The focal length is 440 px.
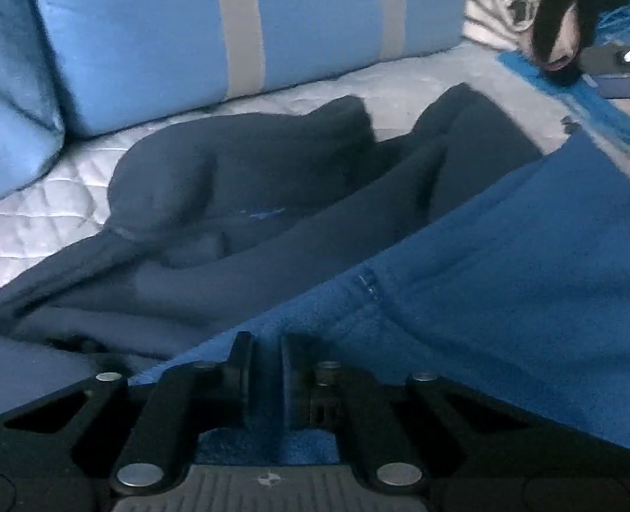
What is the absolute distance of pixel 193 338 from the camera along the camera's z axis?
193mm

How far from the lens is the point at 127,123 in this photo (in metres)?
0.384

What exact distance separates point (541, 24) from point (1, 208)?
713 millimetres

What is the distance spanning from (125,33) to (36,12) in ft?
0.297

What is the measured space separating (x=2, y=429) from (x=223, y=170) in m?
0.207

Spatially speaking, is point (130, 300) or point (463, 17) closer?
point (130, 300)

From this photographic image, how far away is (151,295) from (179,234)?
42 mm

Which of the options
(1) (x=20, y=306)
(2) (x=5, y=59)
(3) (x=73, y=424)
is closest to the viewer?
(3) (x=73, y=424)

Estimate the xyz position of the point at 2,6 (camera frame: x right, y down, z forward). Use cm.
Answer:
(-26.3, -21.7, 25.4)

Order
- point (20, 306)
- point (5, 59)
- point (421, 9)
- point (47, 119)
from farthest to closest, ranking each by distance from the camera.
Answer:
1. point (421, 9)
2. point (47, 119)
3. point (5, 59)
4. point (20, 306)

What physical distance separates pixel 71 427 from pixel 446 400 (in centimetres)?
7.6

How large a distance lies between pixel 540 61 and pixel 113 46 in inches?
21.92

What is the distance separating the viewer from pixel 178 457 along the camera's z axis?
0.211 ft

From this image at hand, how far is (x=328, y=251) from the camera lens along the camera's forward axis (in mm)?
235

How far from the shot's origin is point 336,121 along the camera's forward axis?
0.273 m

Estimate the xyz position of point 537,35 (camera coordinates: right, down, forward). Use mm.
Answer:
(333, -314, 513)

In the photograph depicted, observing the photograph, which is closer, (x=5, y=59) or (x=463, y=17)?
(x=5, y=59)

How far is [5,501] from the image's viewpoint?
43 millimetres

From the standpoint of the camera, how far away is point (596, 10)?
1.562 feet

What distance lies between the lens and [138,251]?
243 mm

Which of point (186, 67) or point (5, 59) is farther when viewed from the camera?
point (186, 67)

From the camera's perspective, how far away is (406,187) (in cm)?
27.4

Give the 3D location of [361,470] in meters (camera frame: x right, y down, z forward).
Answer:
(0.008, 0.034, 0.064)
